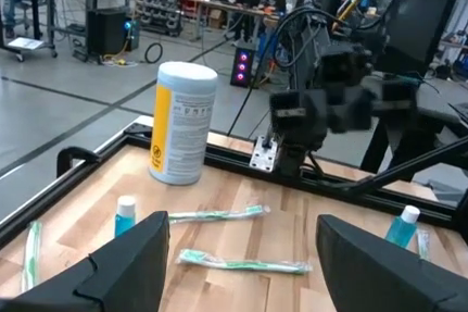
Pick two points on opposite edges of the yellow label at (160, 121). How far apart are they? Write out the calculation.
Real size ≈ 16.3 cm
Edge pixels: (156, 170), (164, 86)
Size in the image = √((164 − 156)² + (170 − 86)²) = 84 px
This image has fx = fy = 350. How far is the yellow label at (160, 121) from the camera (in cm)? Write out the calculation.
Distance = focal length × real size / size in the image = 350 × 16.3 / 84 = 67.9 cm
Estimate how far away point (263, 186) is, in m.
0.732
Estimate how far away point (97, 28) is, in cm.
430.7
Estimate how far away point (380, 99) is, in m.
0.450
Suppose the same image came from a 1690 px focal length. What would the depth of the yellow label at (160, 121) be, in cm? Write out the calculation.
Distance = focal length × real size / size in the image = 1690 × 16.3 / 84 = 327.9 cm
